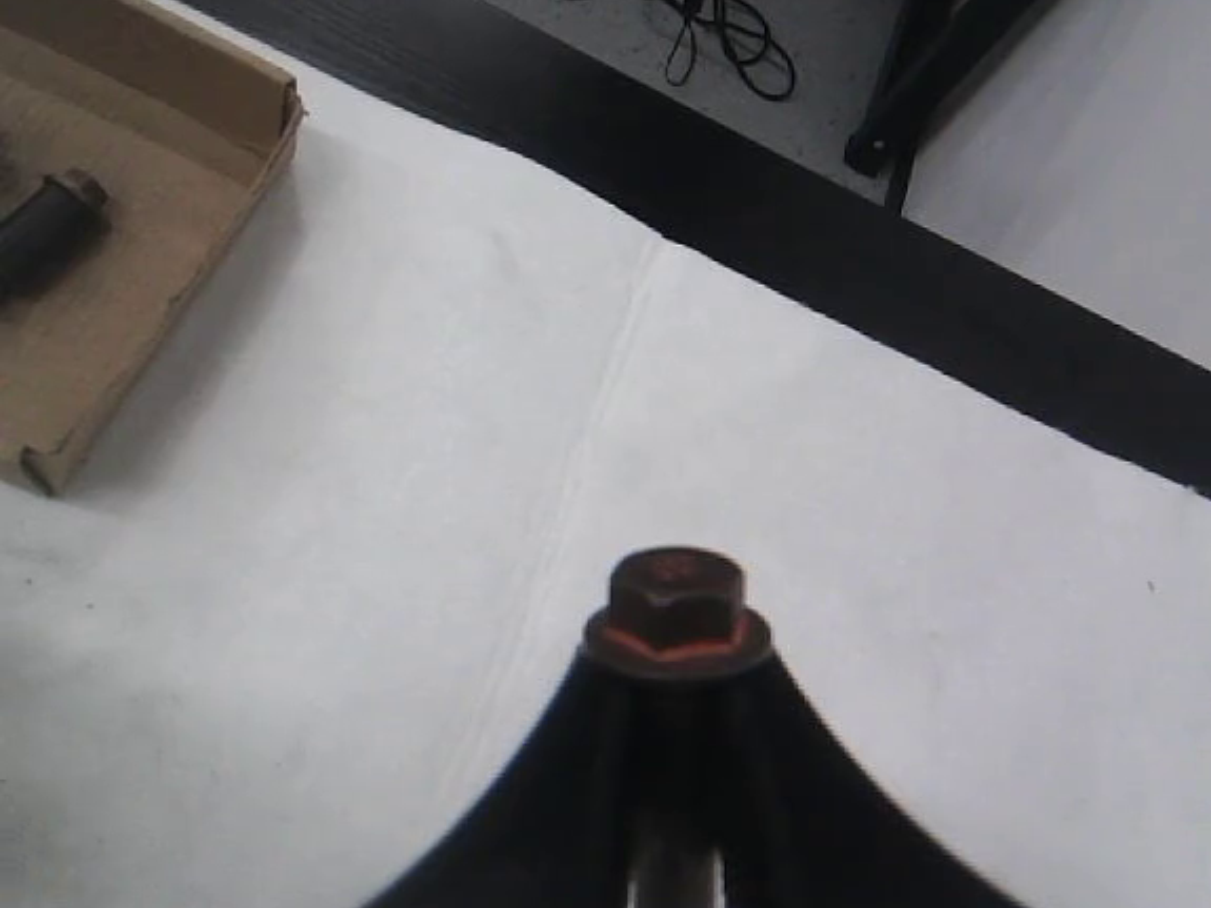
I'm curious how wide the rusty bolt at pixel (x=677, y=597) is. I need it in mm.
Answer: 14mm.
hey which is further back, the rusty bolt at pixel (x=677, y=597) or the cardboard box at pixel (x=118, y=91)
Answer: The cardboard box.
What distance separates the rusty bolt at pixel (x=677, y=597) from the cardboard box at pixel (x=118, y=91) in mm?
Answer: 351mm.
